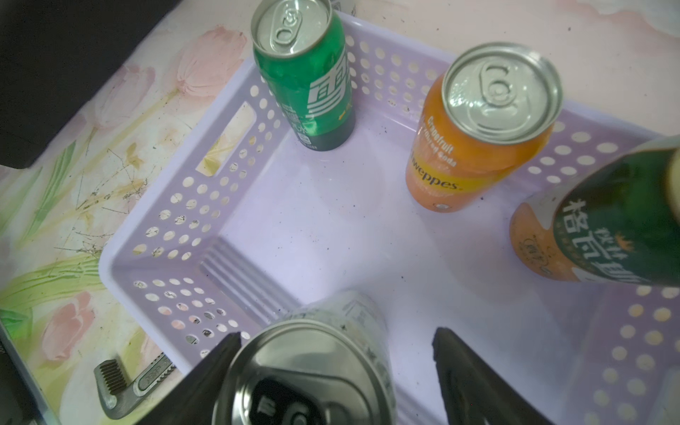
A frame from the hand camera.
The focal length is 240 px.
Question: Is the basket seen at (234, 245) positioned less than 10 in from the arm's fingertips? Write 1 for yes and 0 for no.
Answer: 1

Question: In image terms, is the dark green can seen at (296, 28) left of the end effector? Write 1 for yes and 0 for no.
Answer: 1

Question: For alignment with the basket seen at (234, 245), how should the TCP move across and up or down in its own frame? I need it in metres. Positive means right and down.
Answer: -0.106, 0.053

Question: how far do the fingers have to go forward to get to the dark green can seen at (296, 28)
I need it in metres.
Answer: 0.119

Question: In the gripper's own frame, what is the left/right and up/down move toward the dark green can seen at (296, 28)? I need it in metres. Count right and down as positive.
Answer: -0.027, -0.115

